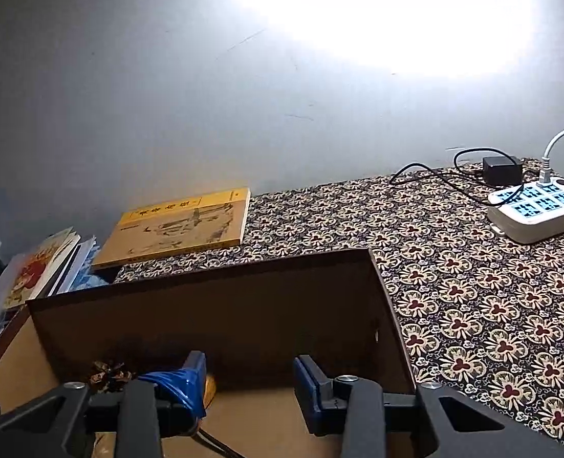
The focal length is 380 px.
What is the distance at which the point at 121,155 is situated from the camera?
650 millimetres

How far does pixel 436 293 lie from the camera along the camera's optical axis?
37.4 cm

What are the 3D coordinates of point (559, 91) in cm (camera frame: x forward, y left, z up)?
(55.8, -53.6, 27.8)

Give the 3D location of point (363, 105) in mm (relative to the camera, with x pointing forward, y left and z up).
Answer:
(607, -137, 208)

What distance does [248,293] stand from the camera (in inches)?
11.66

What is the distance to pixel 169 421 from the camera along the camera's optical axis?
85 millimetres

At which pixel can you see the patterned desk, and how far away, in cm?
(508,302), 33.6 cm

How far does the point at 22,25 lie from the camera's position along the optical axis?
524mm

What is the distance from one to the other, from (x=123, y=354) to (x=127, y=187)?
428 millimetres

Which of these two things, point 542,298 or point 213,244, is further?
point 213,244

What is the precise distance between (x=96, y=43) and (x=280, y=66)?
32.4cm

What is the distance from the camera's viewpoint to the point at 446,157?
638mm

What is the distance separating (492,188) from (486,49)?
24.6 cm

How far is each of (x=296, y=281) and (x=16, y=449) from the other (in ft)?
0.818

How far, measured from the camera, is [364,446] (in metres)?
0.061

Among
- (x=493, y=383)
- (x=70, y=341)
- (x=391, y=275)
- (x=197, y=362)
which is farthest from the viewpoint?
(x=391, y=275)

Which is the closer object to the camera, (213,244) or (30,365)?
(30,365)

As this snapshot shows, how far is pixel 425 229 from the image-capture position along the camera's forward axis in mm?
483
